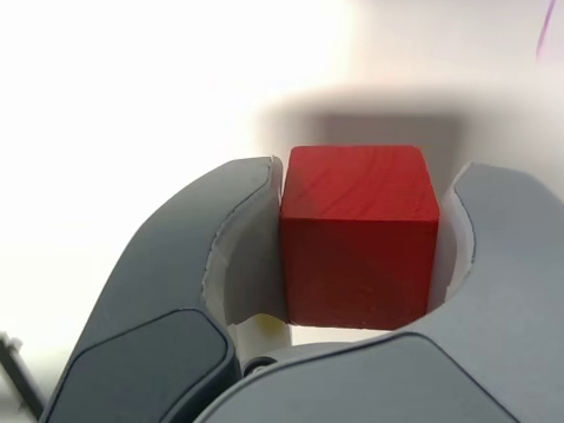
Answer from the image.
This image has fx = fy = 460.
distance from camera to the spot at pixel x=491, y=51?
That's 161 millimetres.
Say how far the spot at pixel x=86, y=91 is from the spot at pixel x=70, y=147.
Best guess: 32 millimetres.
I want to know how far the spot at pixel x=111, y=183 is from the camera.
It's about 217 millimetres away.
Is it more than 100 millimetres from the camera to the spot at pixel x=70, y=147?
yes
Determine whether the spot at pixel x=86, y=91 or the spot at pixel x=67, y=383 is closer to the camera.
Pretty sure it's the spot at pixel x=67, y=383.
Say the depth of the spot at pixel x=54, y=278.
About 262 millimetres from the camera.
